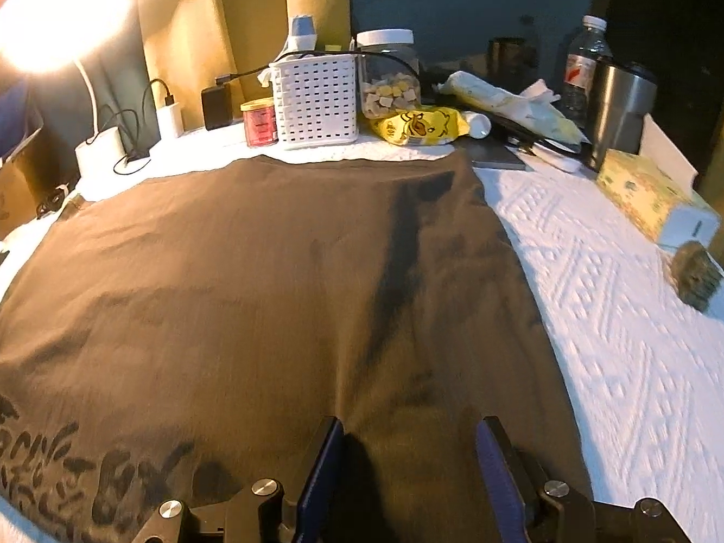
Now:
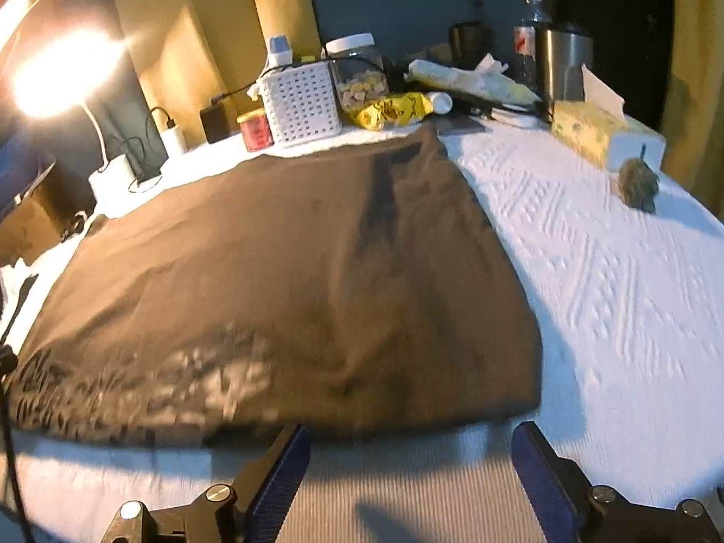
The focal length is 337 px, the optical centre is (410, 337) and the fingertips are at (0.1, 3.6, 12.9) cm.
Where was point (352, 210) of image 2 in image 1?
[368, 254]
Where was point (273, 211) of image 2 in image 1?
[270, 234]
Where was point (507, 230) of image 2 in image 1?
[560, 330]
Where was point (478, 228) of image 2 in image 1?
[525, 319]
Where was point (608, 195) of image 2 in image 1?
[661, 281]
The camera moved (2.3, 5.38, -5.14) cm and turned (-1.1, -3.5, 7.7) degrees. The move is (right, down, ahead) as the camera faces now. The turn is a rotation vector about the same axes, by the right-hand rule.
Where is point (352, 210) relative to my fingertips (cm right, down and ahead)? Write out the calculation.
Same point in image 1: (368, 254)
Lens distortion: too large to triangulate
Depth ~ 23.0 cm
Right of the camera ~ -4.2 cm
Down from the camera ~ -9.2 cm
Offset = (right, down, depth) - fingertips = (-4.2, -9.2, 23.0) - (0.1, 3.6, 12.9) = (-4.3, -12.8, 10.1) cm
Is that point where the fingertips would close? no
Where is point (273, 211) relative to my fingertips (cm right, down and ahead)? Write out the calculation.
Same point in image 1: (270, 234)
Lens distortion: too large to triangulate
Depth ~ 24.3 cm
Right of the camera ~ -11.1 cm
Down from the camera ~ -10.2 cm
Offset = (right, down, depth) - fingertips = (-11.1, -10.2, 24.3) - (0.1, 3.6, 12.9) = (-11.2, -13.8, 11.4) cm
Is that point where the fingertips would close? no
